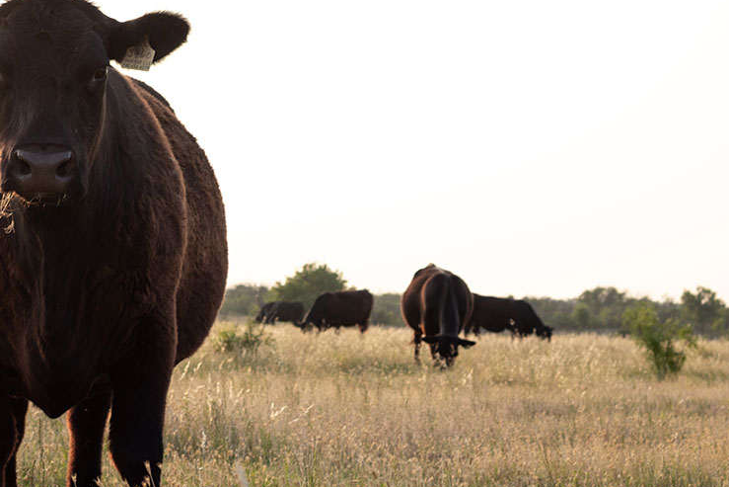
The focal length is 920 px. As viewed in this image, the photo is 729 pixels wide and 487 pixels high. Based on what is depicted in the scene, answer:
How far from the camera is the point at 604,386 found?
13.3 meters

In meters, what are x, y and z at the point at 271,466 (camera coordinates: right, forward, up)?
(-0.71, 6.94, -1.70)

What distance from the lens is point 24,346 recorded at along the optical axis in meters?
4.35

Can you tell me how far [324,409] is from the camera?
9.31m

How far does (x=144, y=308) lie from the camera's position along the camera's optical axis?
4.55 metres

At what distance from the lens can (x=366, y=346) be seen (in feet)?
64.3

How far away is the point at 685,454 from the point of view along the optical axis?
765 cm

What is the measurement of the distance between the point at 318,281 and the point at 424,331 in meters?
42.6

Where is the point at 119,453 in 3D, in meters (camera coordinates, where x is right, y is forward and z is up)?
(-1.21, 4.45, -1.04)

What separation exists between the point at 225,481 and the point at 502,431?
10.9 ft

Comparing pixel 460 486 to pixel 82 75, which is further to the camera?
pixel 460 486

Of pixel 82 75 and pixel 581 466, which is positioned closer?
pixel 82 75

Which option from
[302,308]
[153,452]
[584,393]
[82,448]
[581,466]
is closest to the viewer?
[153,452]

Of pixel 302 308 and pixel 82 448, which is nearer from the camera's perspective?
pixel 82 448

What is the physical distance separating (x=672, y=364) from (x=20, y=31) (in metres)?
13.9

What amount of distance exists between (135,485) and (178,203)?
5.11 feet

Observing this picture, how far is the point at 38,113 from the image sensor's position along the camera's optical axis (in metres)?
3.88

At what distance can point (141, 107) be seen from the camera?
5441mm

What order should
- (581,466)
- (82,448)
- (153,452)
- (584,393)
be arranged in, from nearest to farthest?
(153,452) < (82,448) < (581,466) < (584,393)

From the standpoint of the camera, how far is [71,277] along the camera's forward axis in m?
4.33

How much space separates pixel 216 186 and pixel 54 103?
3220mm

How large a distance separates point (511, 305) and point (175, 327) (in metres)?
32.1

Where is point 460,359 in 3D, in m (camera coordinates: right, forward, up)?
(1.82, 17.77, -2.21)
